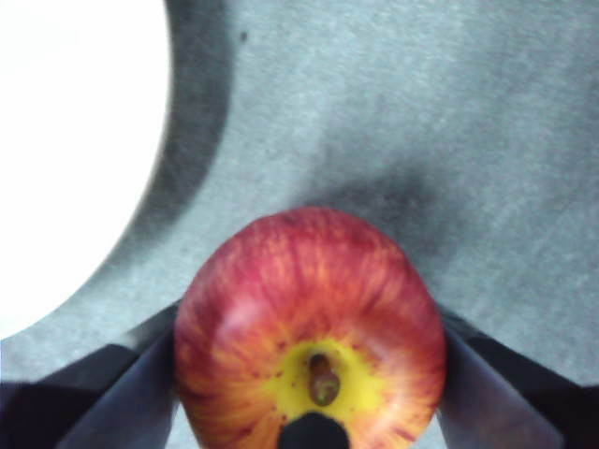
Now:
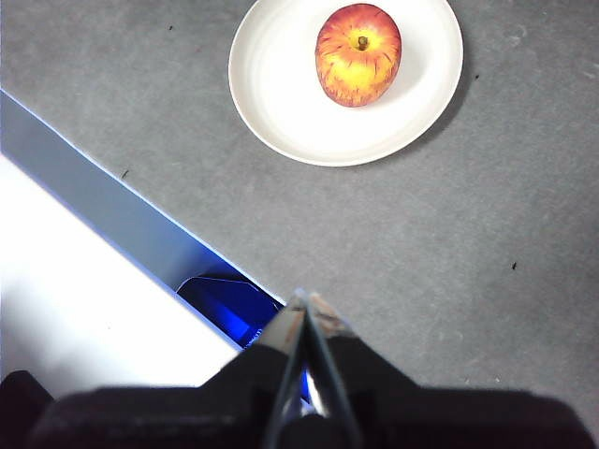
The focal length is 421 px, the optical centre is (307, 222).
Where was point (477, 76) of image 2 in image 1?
[244, 37]
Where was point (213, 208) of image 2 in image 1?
out of view
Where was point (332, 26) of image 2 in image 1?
out of view
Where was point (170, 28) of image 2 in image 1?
out of view
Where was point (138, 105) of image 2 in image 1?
out of view
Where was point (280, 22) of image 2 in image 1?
out of view
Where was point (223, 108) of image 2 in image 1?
out of view
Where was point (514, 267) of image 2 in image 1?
out of view
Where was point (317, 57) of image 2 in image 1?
out of view
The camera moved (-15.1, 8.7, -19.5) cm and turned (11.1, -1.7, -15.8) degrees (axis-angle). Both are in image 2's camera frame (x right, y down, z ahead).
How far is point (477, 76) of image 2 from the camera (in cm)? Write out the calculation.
Match in image 1: (244, 37)
Lens distortion: small
Without the rotation = (244, 37) rotated by (-11.1, 1.7, 15.8) degrees = (299, 120)
Parallax in x = 299 - 477 = -178 px
Pixels from centre = 299 - 307 = -8 px
Depth = (focal length * move right - pixels from centre * move ahead) / parallax = (421 * (-15.1) - (-8) * (-19.5)) / (-178) = (-6357.1 - 156) / (-178) = -6513.1 / (-178) = 36.6 cm
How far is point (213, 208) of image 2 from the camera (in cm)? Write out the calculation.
Match in image 1: out of view, so can't triangulate
Depth ~ 38.1 cm
